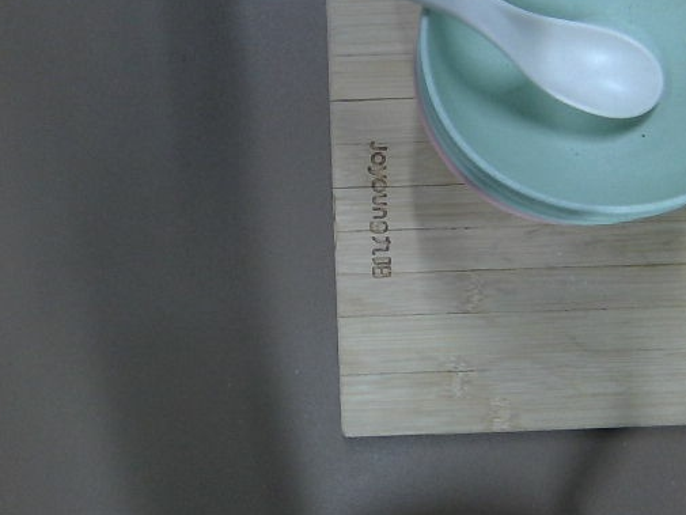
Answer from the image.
<question>Determine whether the spot at pixel (522, 406) is positioned at a distance of less than 70 cm from the camera. Answer in JSON.</question>
<answer>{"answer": true}</answer>
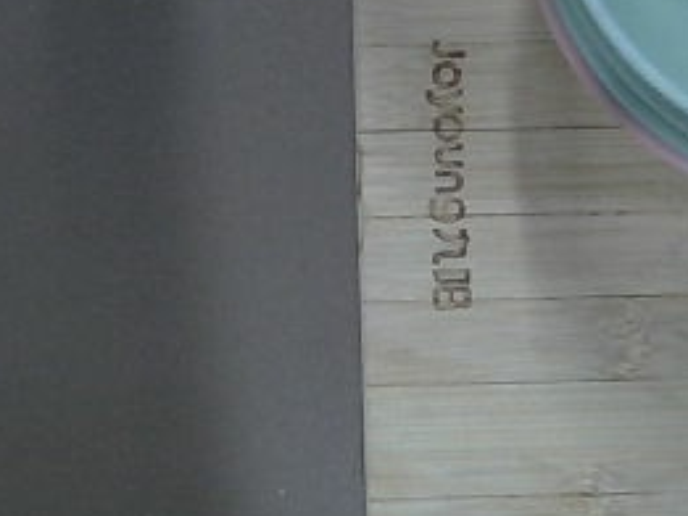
<question>Determine whether the spot at pixel (610, 69) is positioned at a distance of less than 47 cm from the camera. Answer in JSON.</question>
<answer>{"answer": true}</answer>
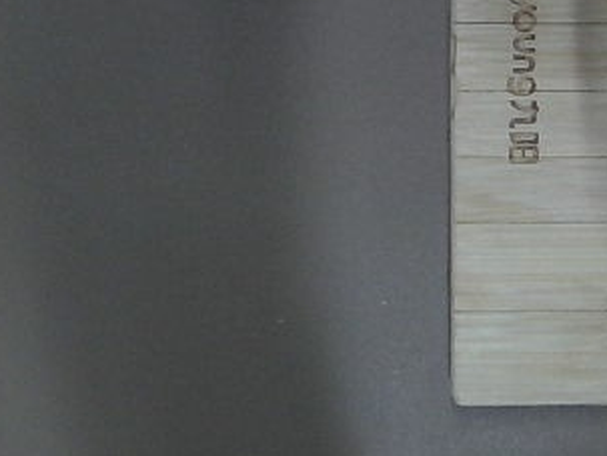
<question>Determine whether the spot at pixel (547, 155) is positioned at a distance of less than 50 cm from the camera. Answer in JSON.</question>
<answer>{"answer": true}</answer>
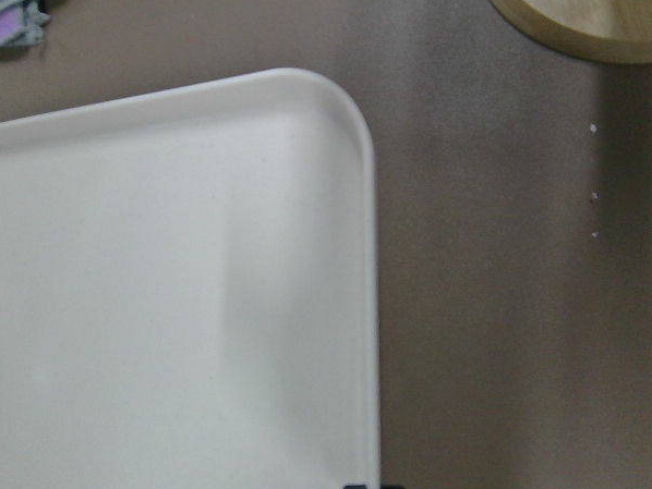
<question>Determine whether the spot at pixel (45, 65) is positioned at a distance of less than 50 cm from the camera. Answer in JSON.</question>
<answer>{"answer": true}</answer>
